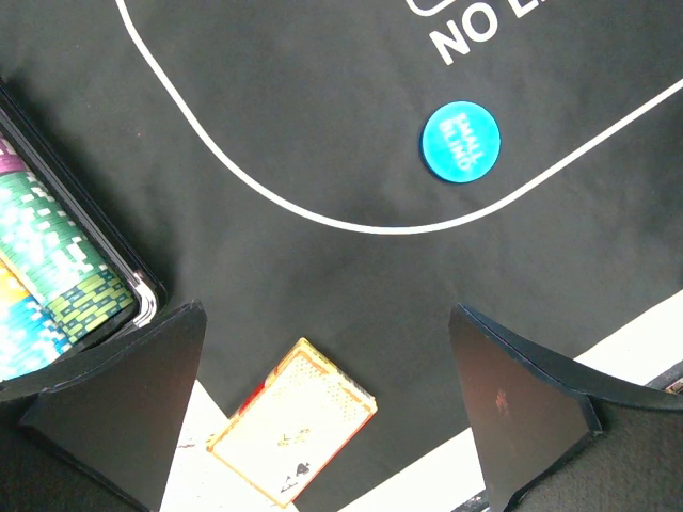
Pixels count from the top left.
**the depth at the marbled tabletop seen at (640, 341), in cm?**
29.5 cm.

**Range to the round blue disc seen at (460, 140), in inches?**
10.4 in.

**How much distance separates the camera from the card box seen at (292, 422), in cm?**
26.2 cm.

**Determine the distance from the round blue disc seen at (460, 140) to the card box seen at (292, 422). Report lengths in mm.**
207 mm.

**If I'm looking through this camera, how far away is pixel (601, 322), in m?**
0.291 m.

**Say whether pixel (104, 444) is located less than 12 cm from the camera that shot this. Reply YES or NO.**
YES.

